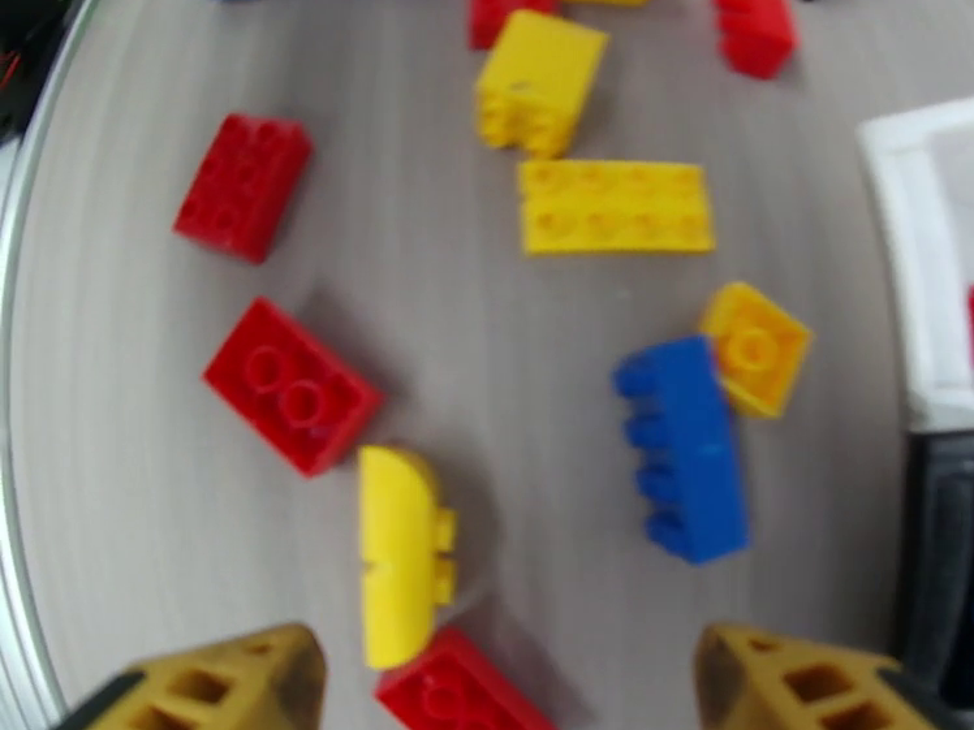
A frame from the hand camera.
Prompt: If you tore the picture into two strips with a vertical tear separating the blue brick at pixel 689,475 from the yellow lego at pixel 541,67, which strip would the blue brick at pixel 689,475 be on, the left or right strip?
Response: right

Prompt: Which direction, right or left, in the image should the blue brick at pixel 689,475 be carried to place it onto the yellow lego at pixel 541,67?
Response: left

